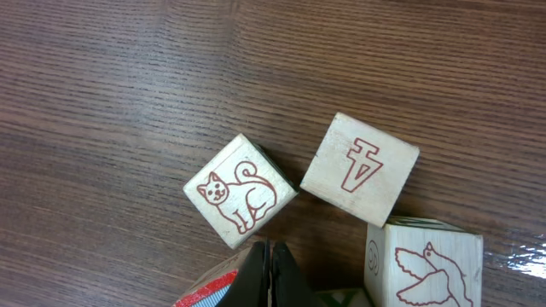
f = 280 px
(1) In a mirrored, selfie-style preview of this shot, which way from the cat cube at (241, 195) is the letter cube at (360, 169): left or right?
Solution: left
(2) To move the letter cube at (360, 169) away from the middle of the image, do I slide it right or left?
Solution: right
